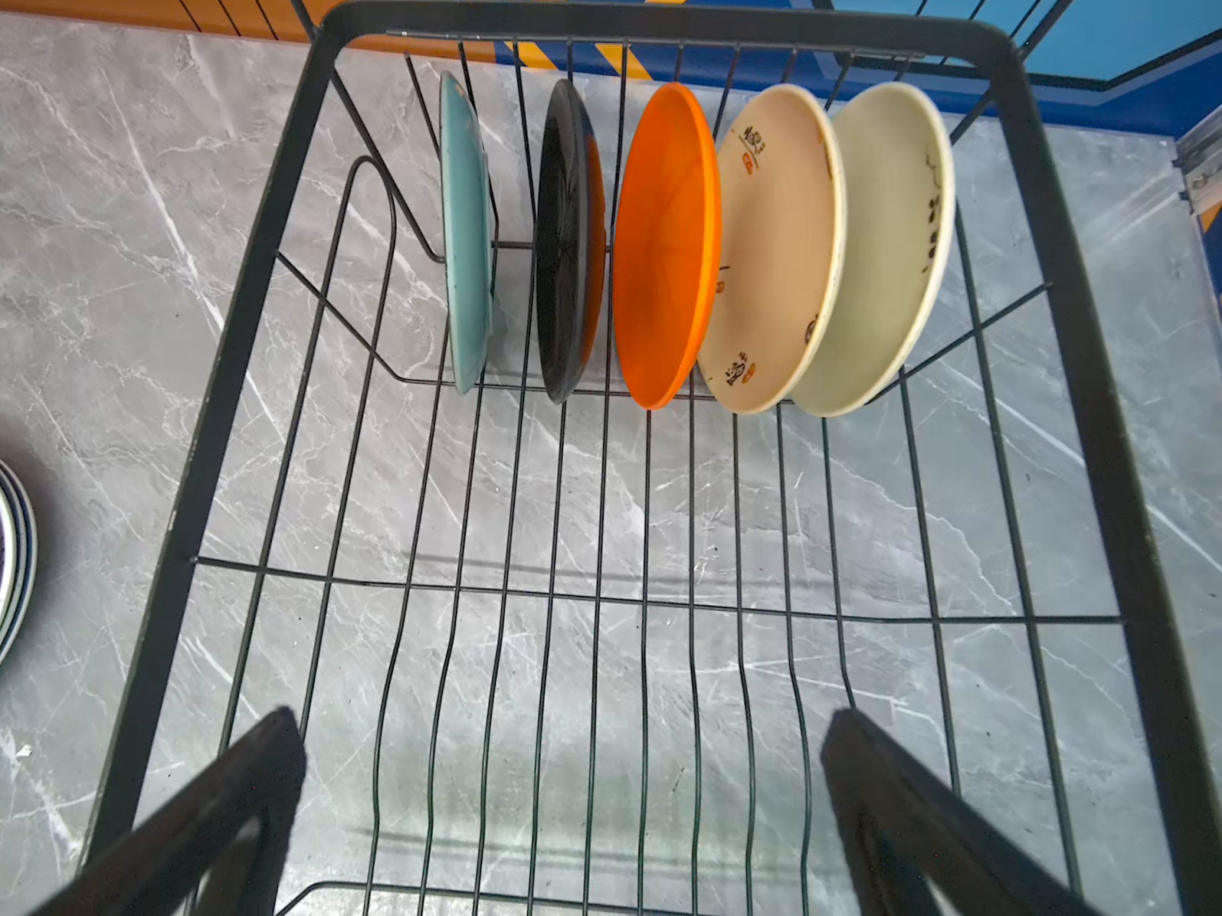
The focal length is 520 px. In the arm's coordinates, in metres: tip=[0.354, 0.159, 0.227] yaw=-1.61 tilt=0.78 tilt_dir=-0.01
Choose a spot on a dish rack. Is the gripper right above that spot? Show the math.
Dish rack: at (601, 397)
Going straight down, the gripper lands at: (576, 658)
Offset right in the image ~ 0.017 m
Offset up in the image ~ 0.152 m
Image right, in the arm's axes = (cos(yaw), sin(yaw)) = (cos(-1.61), sin(-1.61)) = (-0.039, -0.999)
Image up, in the arm's axes = (-sin(yaw), cos(yaw)) = (0.999, -0.039)
Move = offset right * image right + offset up * image up = 0.017 * (-0.039, -0.999) + 0.152 * (0.999, -0.039) = (0.151, -0.023) m
Target = tip + move = (0.354, 0.159) + (0.151, -0.023) = (0.505, 0.136) m
Distance to move = sqrt(0.151**2 + (-0.023)**2) = 0.153 m
Lined up (within 0.02 m)? 0.153 >= 0.02, so no
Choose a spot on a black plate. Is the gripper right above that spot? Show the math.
Black plate: at (575, 205)
Going straight down, the gripper lands at: (576, 658)
Offset right in the image ~ 0.002 m
Offset up in the image ~ 0.172 m
Image right, in the arm's axes = (cos(yaw), sin(yaw)) = (cos(-1.61), sin(-1.61)) = (-0.039, -0.999)
Image up, in the arm's axes = (-sin(yaw), cos(yaw)) = (0.999, -0.039)
Move = offset right * image right + offset up * image up = 0.002 * (-0.039, -0.999) + 0.172 * (0.999, -0.039) = (0.172, -0.009) m
Target = tip + move = (0.354, 0.159) + (0.172, -0.009) = (0.526, 0.150) m
Distance to move = sqrt(0.172**2 + (-0.009)**2) = 0.172 m
Lined up (within 0.02 m)? 0.172 >= 0.02, so no
